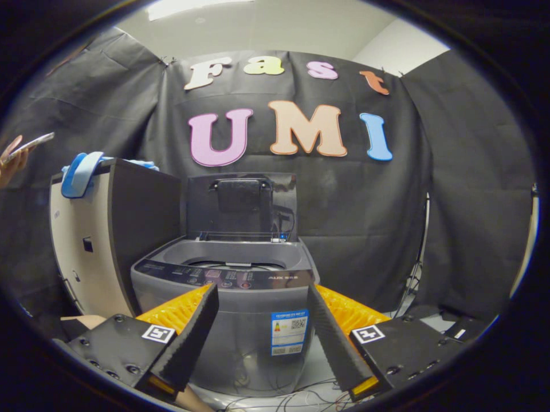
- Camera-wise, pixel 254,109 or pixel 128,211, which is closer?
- pixel 128,211
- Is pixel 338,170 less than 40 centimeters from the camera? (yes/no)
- no
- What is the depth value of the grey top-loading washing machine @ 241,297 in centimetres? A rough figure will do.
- approximately 24 centimeters
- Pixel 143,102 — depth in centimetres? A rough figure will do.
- approximately 64 centimeters
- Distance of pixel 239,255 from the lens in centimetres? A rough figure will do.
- approximately 50 centimeters
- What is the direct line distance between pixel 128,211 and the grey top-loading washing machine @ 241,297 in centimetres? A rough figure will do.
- approximately 29 centimeters
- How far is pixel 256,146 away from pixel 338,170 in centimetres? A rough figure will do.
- approximately 37 centimeters
